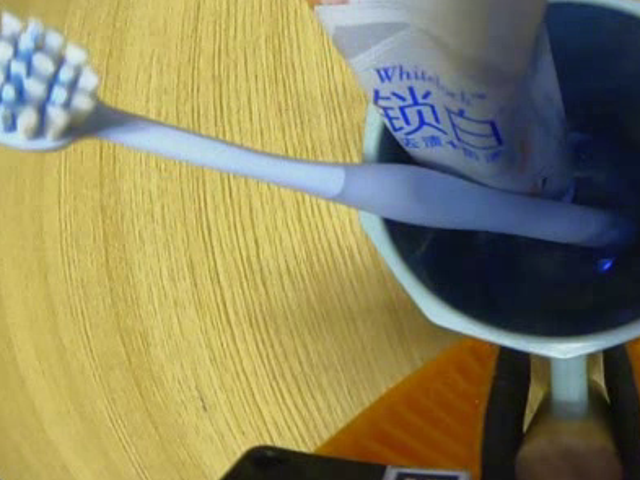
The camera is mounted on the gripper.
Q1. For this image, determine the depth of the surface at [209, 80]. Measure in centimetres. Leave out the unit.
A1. 27.5

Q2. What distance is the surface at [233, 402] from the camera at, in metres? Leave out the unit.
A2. 0.255

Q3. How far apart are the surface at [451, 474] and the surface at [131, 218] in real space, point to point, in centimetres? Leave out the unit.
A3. 26.0

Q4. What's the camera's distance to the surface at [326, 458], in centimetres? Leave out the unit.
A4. 8.9

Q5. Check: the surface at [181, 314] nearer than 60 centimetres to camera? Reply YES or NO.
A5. YES.

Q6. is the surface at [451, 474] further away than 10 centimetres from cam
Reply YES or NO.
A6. NO.

